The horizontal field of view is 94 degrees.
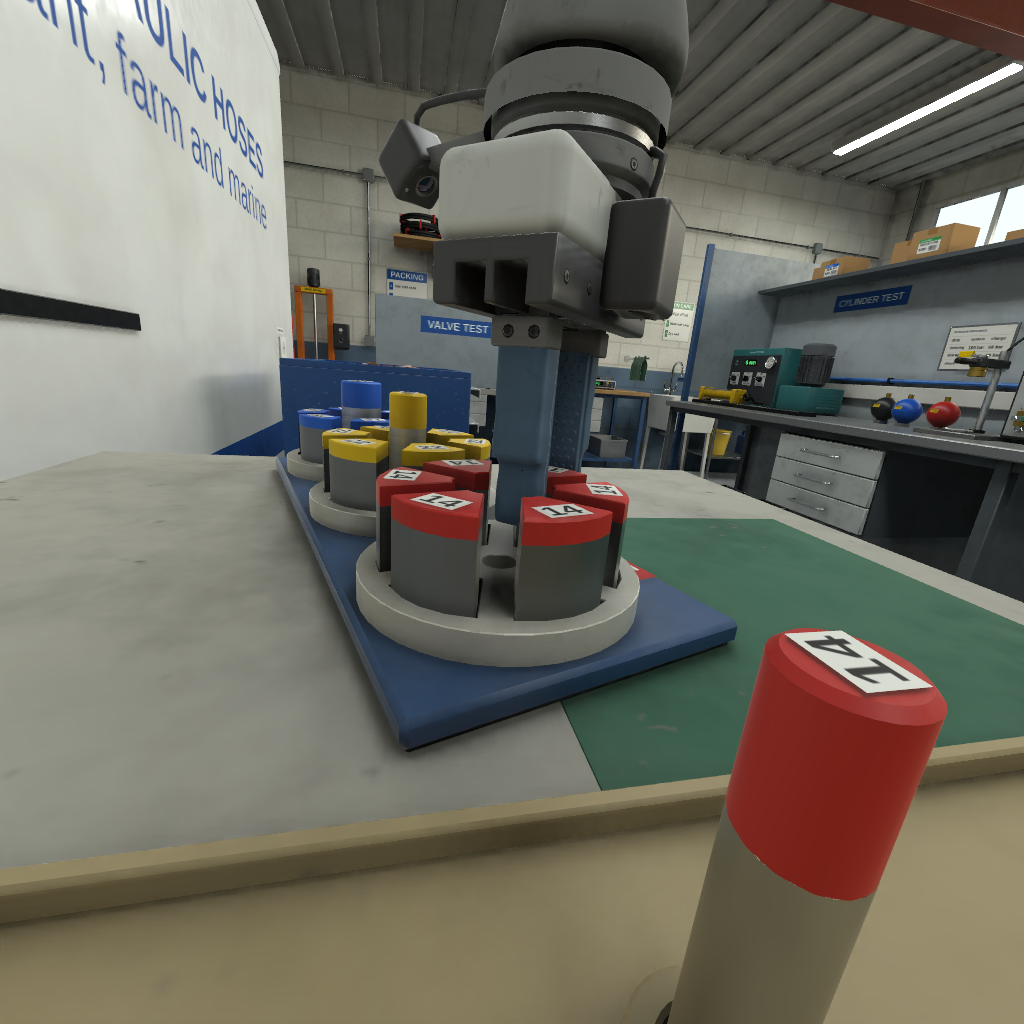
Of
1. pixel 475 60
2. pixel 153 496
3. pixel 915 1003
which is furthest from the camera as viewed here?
pixel 475 60

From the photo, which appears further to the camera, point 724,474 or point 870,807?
point 724,474

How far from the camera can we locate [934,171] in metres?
4.710

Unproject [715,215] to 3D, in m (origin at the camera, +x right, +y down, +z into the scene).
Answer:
(2.073, -3.020, 4.841)

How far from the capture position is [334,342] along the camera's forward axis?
4.267m

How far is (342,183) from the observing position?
4.099 metres

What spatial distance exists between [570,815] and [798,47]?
482.2cm

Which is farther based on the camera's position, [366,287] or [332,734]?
[366,287]

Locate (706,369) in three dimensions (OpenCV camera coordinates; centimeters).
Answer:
(125.8, -92.2, 307.5)

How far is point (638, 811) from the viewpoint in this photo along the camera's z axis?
0.104 metres

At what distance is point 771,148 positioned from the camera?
4.475 metres

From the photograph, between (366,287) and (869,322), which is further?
(366,287)

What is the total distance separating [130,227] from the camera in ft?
2.789

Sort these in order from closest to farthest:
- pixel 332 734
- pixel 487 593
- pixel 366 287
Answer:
pixel 332 734 < pixel 487 593 < pixel 366 287

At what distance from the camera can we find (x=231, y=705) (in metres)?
0.141

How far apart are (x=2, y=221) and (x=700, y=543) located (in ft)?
2.878

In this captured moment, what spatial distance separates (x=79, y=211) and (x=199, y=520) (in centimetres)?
77.9

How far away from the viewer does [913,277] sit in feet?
7.336

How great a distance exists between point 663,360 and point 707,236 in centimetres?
126.9

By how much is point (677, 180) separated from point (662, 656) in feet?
19.018

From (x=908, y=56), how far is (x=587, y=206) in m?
4.990

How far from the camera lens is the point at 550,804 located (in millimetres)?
101

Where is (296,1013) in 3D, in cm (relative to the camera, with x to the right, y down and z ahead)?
(-3.3, 7.6, 7.2)
